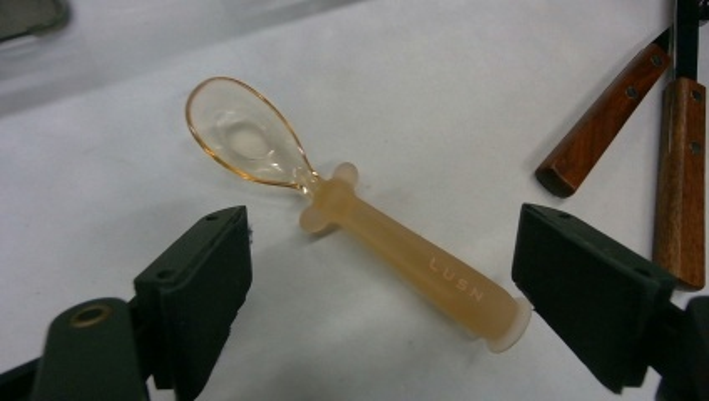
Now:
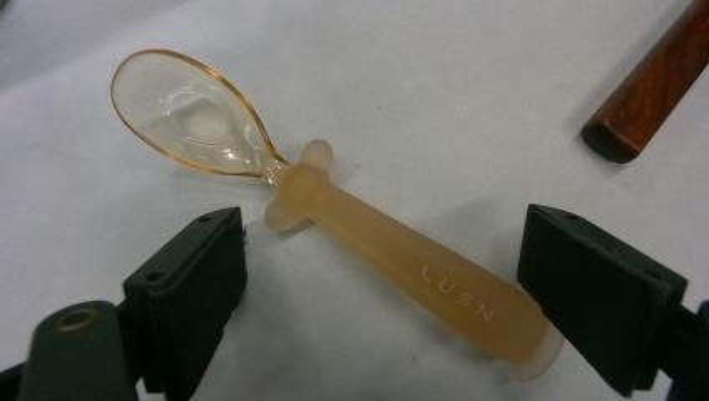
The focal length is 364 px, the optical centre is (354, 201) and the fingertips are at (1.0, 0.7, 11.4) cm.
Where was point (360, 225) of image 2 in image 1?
[378, 230]
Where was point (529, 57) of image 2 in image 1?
[498, 112]
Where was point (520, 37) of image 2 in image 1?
[492, 96]
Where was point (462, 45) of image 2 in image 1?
[449, 98]
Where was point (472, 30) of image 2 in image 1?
[457, 87]
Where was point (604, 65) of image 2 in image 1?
[551, 124]
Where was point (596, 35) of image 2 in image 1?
[546, 100]
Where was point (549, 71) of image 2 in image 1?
[512, 124]
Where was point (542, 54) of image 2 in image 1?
[508, 111]
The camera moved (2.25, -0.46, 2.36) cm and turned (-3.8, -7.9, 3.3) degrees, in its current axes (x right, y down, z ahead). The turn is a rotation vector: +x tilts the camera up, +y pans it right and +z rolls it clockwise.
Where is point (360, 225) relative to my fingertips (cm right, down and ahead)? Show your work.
Match in image 1: (378, 230)
Lens distortion: small
With the camera's turn undone = (378, 230) rotated by (3.8, 7.9, -3.3) degrees = (430, 203)
Parallax in x = 430 - 360 = 70 px
Pixels from centre = 430 - 354 = 76 px
Depth = (focal length × move right - pixels from centre × move ahead) / parallax = (364 × 2.25 - 76 × 2.36) / 70 = (819 - 179.36) / 70 = 639.64 / 70 = 9.1 cm
Right of the camera = (x - centre x) × depth / focal length = (360 - 354) × 9.1 / 364 = 0.1 cm
Down from the camera = (y - centre y) × depth / focal length = (225 - 201) × 9.1 / 364 = 0.6 cm
From the fingertips = (right, down, depth) - fingertips = (0.1, 0.6, 9.1) - (1.0, 0.7, 11.4) = (-0.9, -0.1, -2.3) cm
Between the fingers? yes
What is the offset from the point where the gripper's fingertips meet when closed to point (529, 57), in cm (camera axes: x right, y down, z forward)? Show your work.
Match in image 1: (498, 112)
Lens distortion: small
With the camera's turn undone = (498, 112) rotated by (3.8, 7.9, -3.3) degrees = (557, 68)
Parallax in x = 557 - 529 = 28 px
Pixels from centre = 557 - 354 = 203 px
Depth = (focal length × move right - pixels from centre × move ahead) / parallax = (364 × 2.25 - 203 × 2.36) / 28 = (819 - 479.08) / 28 = 339.92 / 28 = 12.1 cm
Right of the camera = (x - centre x) × depth / focal length = (529 - 354) × 12.1 / 364 = 5.8 cm
Down from the camera = (y - centre y) × depth / focal length = (57 - 201) × 12.1 / 364 = -4.8 cm
From the fingertips = (right, down, depth) - fingertips = (5.8, -4.8, 12.1) - (1.0, 0.7, 11.4) = (4.8, -5.5, 0.7) cm
Between the fingers? no
